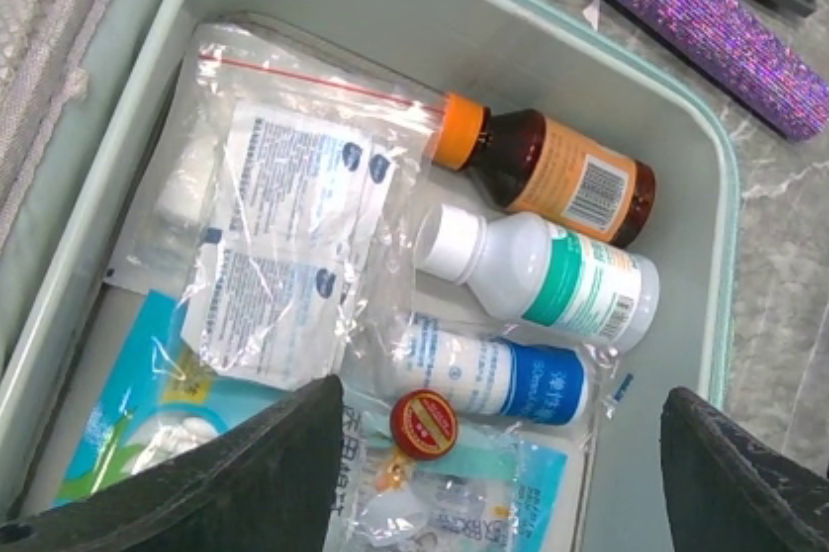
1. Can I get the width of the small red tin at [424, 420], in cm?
roughly 2.6 cm
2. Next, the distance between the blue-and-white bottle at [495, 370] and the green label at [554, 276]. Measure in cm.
roughly 4.5 cm
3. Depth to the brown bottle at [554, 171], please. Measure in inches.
roughly 12.7 in
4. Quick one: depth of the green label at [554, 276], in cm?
roughly 31.0 cm
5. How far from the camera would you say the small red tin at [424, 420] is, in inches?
roughly 11.0 in
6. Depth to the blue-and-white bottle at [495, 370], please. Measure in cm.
roughly 30.1 cm
